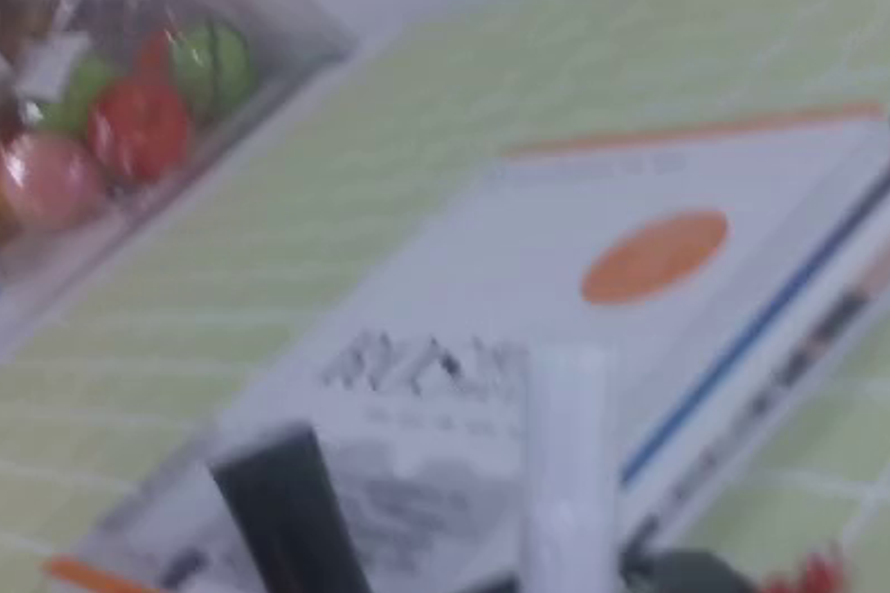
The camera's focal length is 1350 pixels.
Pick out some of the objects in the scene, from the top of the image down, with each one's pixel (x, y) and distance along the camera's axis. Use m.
1. green toy fruit: [210, 64], 1.145 m
2. green toy fruit: [93, 73], 1.086 m
3. red toy fruit: [140, 129], 1.056 m

